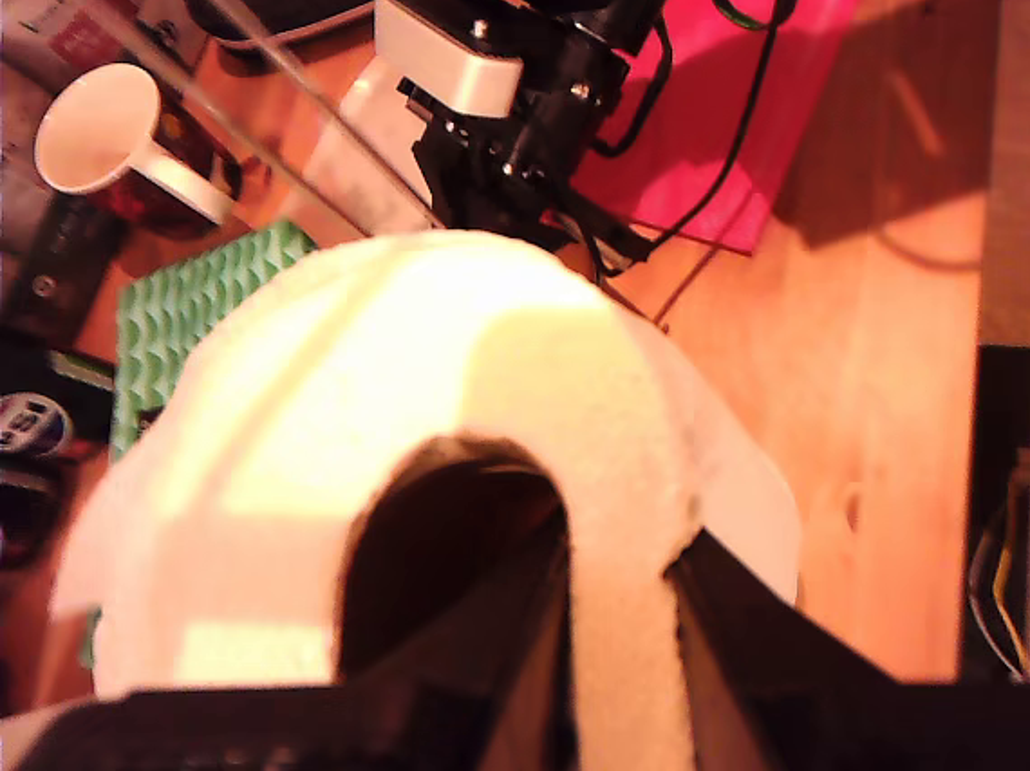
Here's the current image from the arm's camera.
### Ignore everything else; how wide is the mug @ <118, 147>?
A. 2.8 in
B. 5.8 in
A

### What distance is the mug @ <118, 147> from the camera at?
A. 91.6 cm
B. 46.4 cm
B

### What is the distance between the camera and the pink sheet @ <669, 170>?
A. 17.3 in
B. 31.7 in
A

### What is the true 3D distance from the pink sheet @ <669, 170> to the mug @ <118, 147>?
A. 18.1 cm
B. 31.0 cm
B

